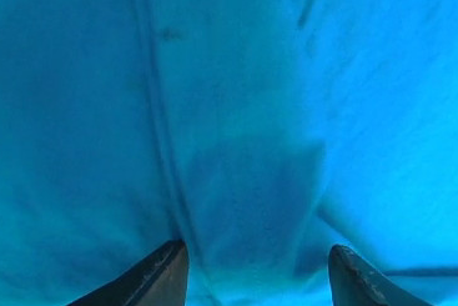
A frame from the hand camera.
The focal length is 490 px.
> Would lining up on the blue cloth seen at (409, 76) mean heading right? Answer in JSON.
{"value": true}
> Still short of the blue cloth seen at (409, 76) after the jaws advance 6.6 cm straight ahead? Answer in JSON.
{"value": false}
